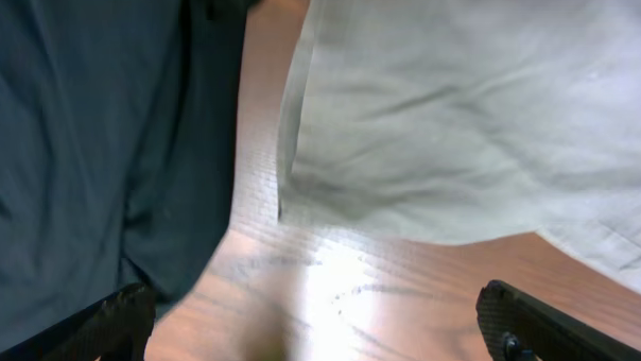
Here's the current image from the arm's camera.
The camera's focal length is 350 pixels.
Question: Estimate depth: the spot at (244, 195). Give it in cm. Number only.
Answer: 27.5

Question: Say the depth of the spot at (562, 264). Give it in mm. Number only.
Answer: 272

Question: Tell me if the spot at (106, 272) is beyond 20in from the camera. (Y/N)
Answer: N

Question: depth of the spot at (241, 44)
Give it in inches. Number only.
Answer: 9.2

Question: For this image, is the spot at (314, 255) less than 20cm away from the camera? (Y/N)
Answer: N

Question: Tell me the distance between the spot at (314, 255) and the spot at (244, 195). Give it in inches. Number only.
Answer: 3.0

